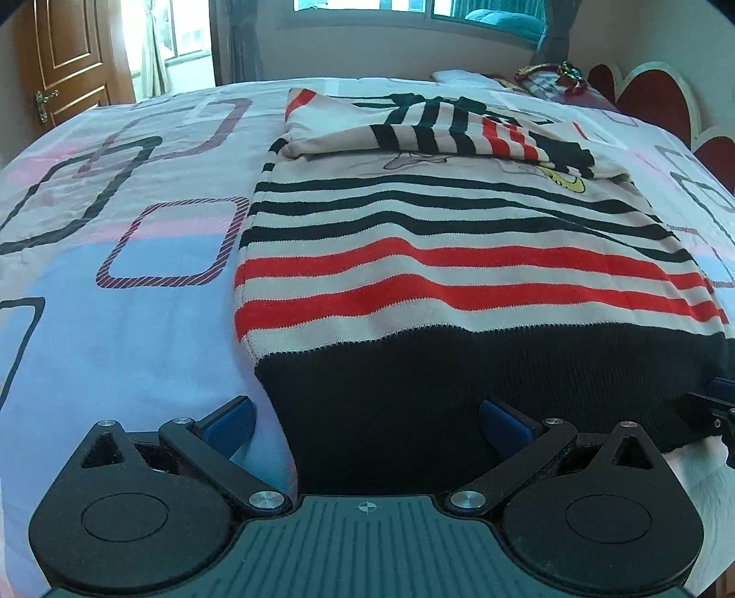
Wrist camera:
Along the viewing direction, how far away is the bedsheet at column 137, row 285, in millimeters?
about 184 millimeters

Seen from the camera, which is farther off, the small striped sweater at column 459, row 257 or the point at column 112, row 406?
the small striped sweater at column 459, row 257

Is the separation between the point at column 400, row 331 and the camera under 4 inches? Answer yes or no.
no

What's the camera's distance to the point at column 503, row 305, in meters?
about 0.179 meters

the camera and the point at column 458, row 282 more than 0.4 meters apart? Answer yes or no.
no

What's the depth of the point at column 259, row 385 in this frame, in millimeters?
about 146 millimeters

